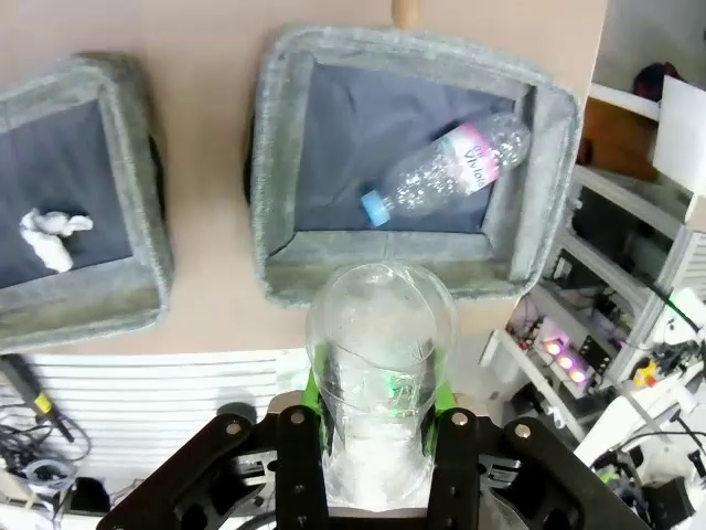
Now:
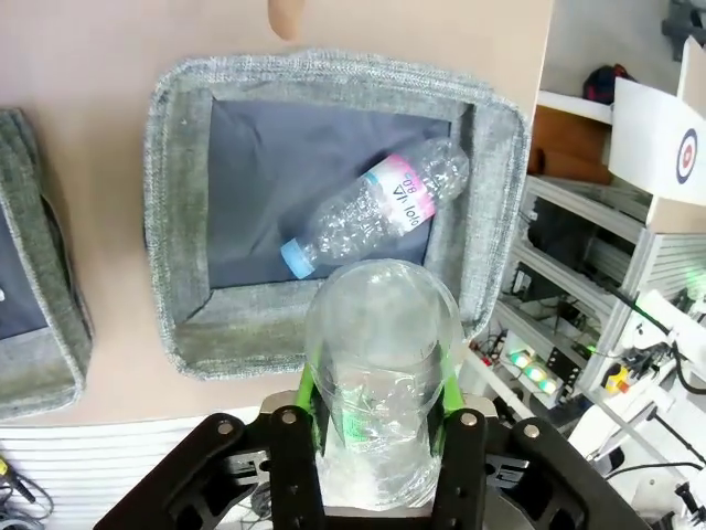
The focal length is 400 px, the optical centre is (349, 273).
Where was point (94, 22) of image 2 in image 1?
out of view
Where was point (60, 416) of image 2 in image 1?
[131, 342]
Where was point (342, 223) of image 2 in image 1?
[417, 179]
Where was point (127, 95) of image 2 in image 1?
[233, 50]
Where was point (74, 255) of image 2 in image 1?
[171, 189]
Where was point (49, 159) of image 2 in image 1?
[155, 100]
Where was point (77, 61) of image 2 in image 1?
[188, 15]
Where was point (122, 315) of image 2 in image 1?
[209, 248]
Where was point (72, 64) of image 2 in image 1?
[182, 18]
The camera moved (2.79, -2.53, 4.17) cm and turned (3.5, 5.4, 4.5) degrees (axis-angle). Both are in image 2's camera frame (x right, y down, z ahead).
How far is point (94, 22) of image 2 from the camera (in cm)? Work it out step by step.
In image 1: out of view, so can't triangulate
Estimated depth ~ 20.6 cm
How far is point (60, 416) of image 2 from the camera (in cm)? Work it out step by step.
In image 1: (131, 342)
Lens distortion: too large to triangulate
Estimated depth ~ 29.3 cm
